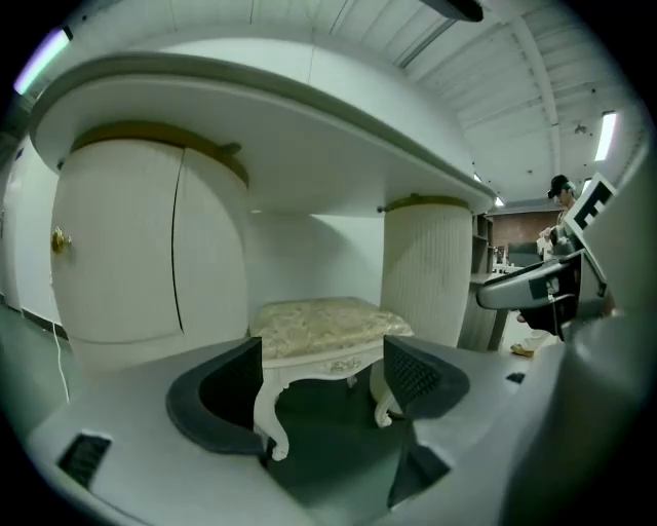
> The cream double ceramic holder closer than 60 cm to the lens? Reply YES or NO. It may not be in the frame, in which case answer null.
null
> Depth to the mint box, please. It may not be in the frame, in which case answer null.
null
